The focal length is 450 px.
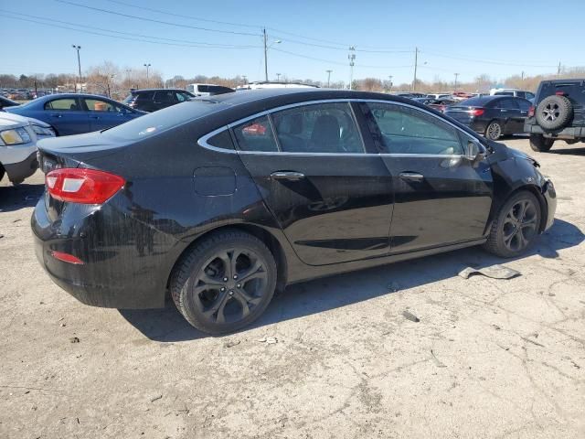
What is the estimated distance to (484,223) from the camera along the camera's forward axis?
13.7 ft

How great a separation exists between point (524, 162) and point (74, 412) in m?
4.33

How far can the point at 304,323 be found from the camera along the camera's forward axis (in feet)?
10.7

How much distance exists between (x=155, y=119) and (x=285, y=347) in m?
1.89

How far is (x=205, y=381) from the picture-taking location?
2613 millimetres

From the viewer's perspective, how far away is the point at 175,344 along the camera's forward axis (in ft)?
9.80

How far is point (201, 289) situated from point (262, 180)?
816mm

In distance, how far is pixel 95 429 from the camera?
2.24 m

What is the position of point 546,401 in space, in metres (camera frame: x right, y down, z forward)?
(1.40, 1.00, 2.47)

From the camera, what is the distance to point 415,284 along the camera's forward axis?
3.90 meters

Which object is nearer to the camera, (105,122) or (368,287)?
(368,287)

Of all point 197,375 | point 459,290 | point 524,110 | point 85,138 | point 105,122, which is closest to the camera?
point 197,375

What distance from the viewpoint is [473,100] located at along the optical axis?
14.9 metres

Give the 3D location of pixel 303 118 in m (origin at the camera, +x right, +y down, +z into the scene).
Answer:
(0.08, -0.74, 3.28)

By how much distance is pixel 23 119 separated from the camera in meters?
6.44

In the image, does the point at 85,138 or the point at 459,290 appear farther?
the point at 459,290

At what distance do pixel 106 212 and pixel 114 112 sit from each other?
9990 millimetres

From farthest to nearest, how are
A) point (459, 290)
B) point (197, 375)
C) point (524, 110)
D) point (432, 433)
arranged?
point (524, 110) > point (459, 290) > point (197, 375) > point (432, 433)

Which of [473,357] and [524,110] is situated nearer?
[473,357]

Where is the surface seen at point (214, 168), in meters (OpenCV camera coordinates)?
(-0.49, -0.32, 2.85)

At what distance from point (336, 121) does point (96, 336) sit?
230 centimetres

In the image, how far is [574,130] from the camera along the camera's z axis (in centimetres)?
1033

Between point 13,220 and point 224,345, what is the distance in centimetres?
400
